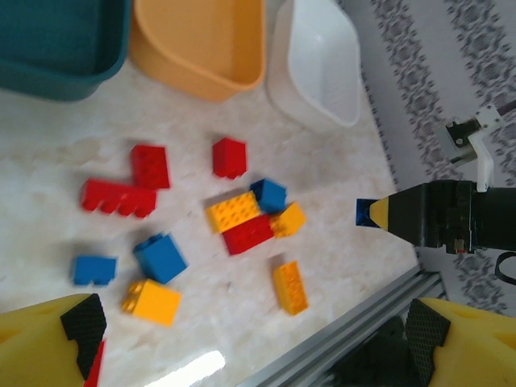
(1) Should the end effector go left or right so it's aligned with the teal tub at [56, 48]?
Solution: Left
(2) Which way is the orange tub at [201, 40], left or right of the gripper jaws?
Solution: Left
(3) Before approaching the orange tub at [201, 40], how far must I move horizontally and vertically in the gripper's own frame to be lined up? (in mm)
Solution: Left: 73mm, up: 74mm
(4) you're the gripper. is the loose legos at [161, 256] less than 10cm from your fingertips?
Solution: No
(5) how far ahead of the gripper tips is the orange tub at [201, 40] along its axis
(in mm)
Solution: 410mm
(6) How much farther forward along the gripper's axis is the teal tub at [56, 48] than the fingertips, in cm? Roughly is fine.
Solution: 27cm
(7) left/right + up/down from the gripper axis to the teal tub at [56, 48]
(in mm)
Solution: Left: 197mm, up: 67mm
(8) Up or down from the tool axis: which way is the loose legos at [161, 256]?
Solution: Down
